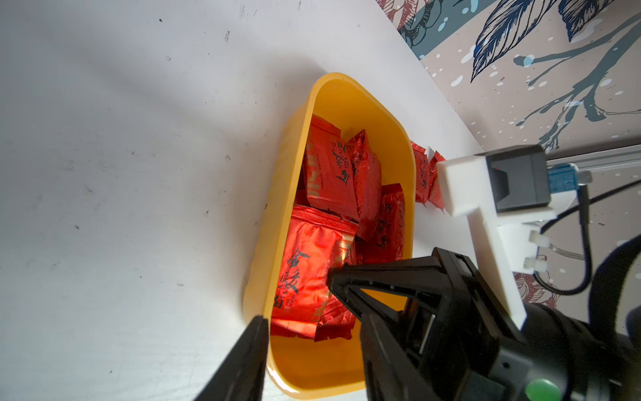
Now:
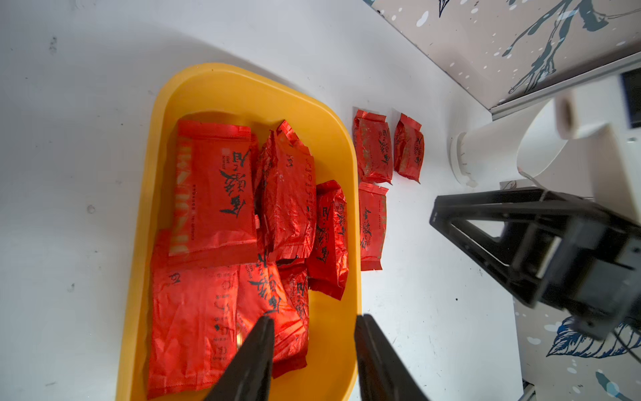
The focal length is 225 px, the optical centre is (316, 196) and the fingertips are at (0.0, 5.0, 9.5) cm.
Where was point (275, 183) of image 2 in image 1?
[364, 171]
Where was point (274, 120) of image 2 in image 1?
[359, 129]
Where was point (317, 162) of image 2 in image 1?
[383, 168]
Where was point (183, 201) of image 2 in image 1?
[313, 161]
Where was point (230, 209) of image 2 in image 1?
[342, 177]
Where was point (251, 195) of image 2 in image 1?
[351, 173]
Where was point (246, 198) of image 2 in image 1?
[349, 174]
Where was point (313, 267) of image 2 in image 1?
[370, 252]
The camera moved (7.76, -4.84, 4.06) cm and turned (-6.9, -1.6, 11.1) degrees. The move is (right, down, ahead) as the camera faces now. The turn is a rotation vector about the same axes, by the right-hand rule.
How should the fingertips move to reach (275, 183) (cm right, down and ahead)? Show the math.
In image 1: (364, 171)
Lens distortion: small
With the camera's turn undone = (364, 171) rotated by (6.9, 1.6, -11.1) degrees = (363, 133)
Parallax in x = 363 − 275 = 88 px
Pixels from centre = 363 − 316 = 47 px
Depth = (focal length × move right − pixels from centre × move ahead) ÷ parallax = (225 × 7.76 − 47 × 4.06) ÷ 88 = (1746 − 190.82) ÷ 88 = 1555.18 ÷ 88 = 17.7 cm
Right of the camera = (x − centre x) × depth ÷ focal length = (275 − 316) × 17.7 ÷ 225 = -3.2 cm
Down from the camera = (y − centre y) × depth ÷ focal length = (183 − 196) × 17.7 ÷ 225 = -1.0 cm
From the fingertips = (right, down, depth) − fingertips = (-3.2, -1.0, 17.7) − (0.0, 5.0, 9.5) = (-3.2, -6.0, 8.2) cm
Is that point where the fingertips would close? no
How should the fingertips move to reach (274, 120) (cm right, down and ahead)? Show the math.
In image 1: (359, 129)
Lens distortion: small
With the camera's turn undone = (359, 129) rotated by (6.9, 1.6, -11.1) degrees = (351, 90)
Parallax in x = 351 − 274 = 77 px
Pixels from centre = 351 − 316 = 35 px
Depth = (focal length × move right − pixels from centre × move ahead) ÷ parallax = (225 × 7.76 − 35 × 4.06) ÷ 77 = (1746 − 142.1) ÷ 77 = 1603.9 ÷ 77 = 20.8 cm
Right of the camera ≈ -3.9 cm
Down from the camera ≈ -6.6 cm
From the fingertips = (right, down, depth) − fingertips = (-3.9, -6.6, 20.8) − (0.0, 5.0, 9.5) = (-3.9, -11.6, 11.3) cm
Is that point where the fingertips would close? no
